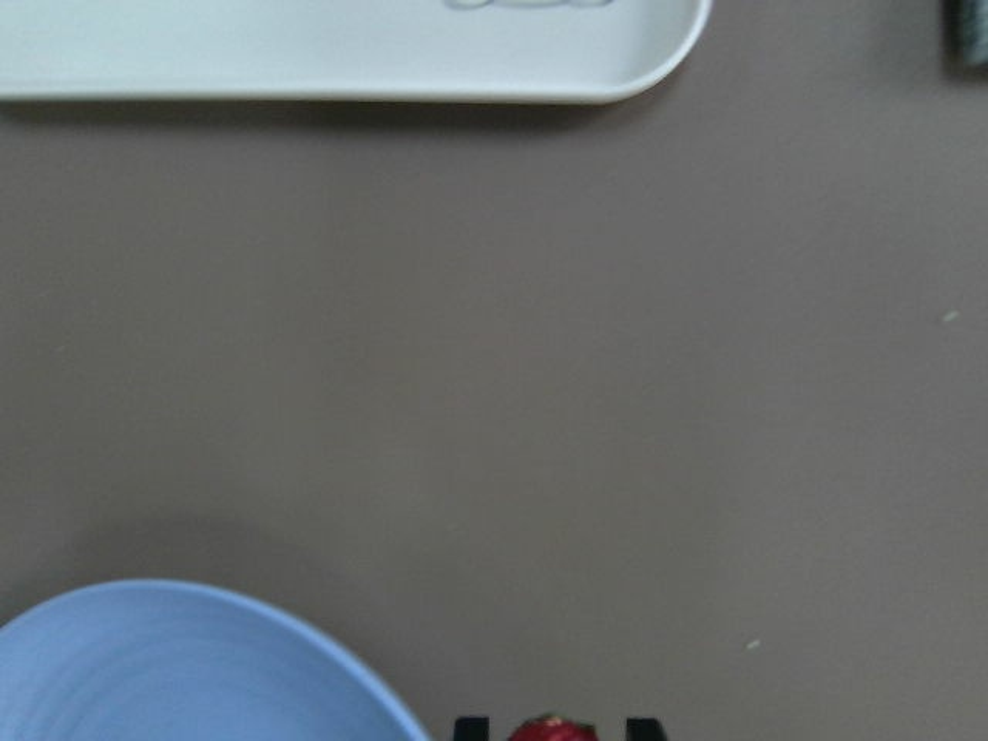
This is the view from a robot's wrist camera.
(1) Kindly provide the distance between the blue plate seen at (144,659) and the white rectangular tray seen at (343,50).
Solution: 23.5 centimeters.
